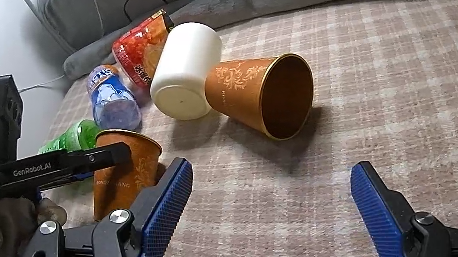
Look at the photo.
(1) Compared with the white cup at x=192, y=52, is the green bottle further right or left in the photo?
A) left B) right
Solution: A)
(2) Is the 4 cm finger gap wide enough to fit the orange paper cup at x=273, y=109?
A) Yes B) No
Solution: B)
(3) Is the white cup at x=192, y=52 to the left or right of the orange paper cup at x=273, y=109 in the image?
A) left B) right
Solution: A)
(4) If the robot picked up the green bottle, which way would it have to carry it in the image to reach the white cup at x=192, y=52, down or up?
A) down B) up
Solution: B)
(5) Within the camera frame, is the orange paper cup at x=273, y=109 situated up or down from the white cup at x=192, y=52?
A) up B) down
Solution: B)
